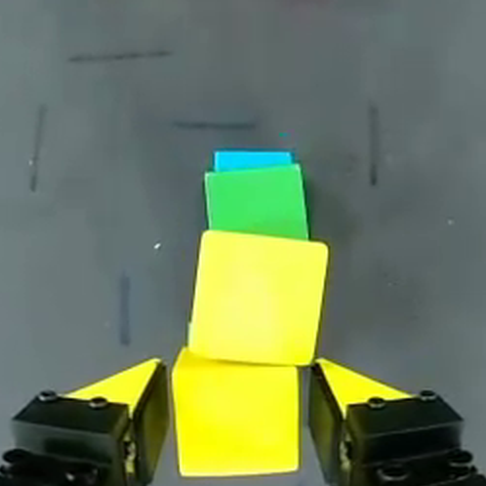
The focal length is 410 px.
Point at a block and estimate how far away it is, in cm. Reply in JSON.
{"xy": [260, 283], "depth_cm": 9.5}
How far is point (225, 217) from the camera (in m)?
0.125
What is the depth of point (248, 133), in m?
0.188
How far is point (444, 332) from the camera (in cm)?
18.7
